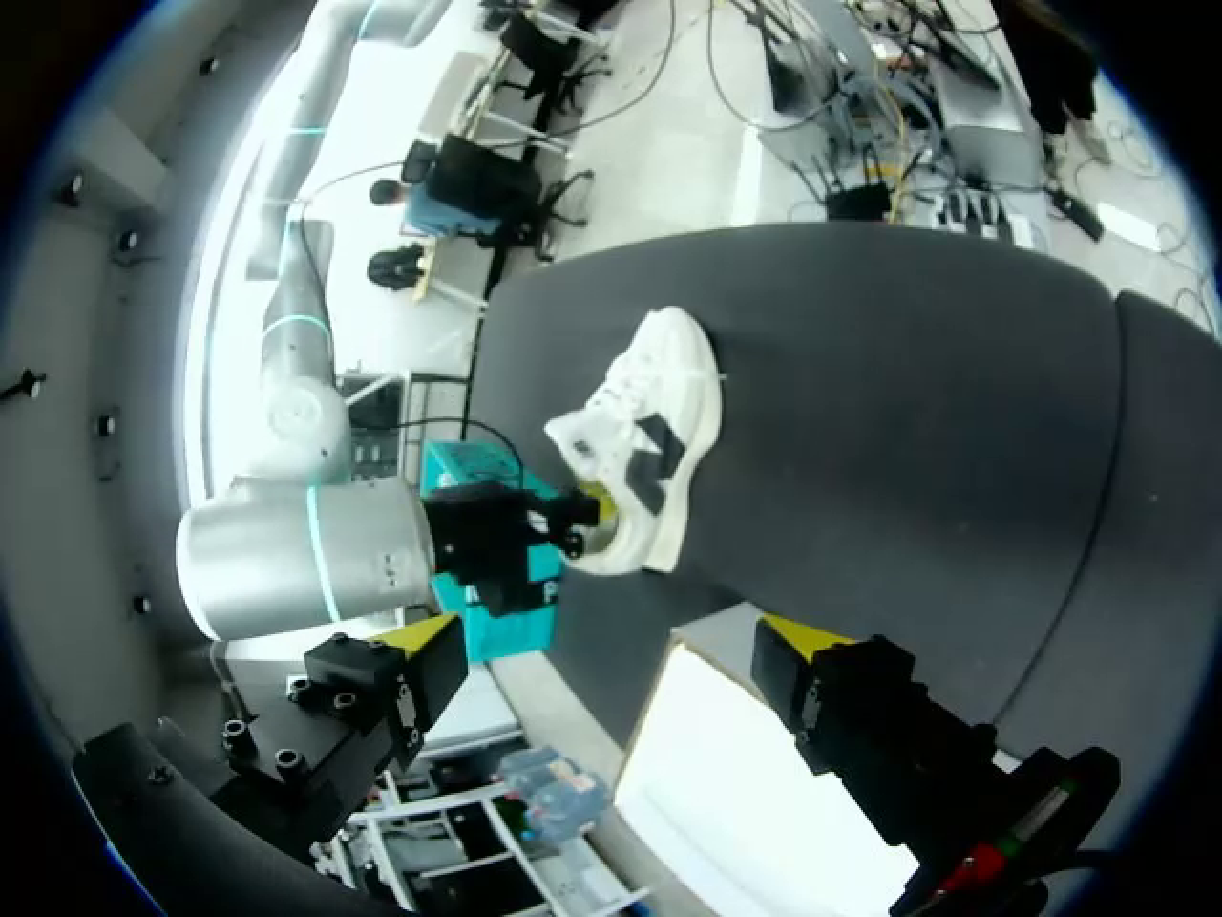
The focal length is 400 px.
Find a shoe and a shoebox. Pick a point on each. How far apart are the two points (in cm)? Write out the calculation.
Shoe: pixel (638, 440), depth ~ 37.9 cm
Shoebox: pixel (451, 463), depth ~ 69.4 cm
Offset in the image plane ~ 31.7 cm
Depth offset = 69.4 - 37.9 = 31.5 cm
Straight-line distance = sqrt(offset in the image plane**2 + depth offset**2) = sqrt(31.7**2 + 31.5**2) = 44.7 cm
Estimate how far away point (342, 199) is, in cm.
208.8
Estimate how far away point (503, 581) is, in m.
0.30
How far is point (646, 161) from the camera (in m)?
1.59
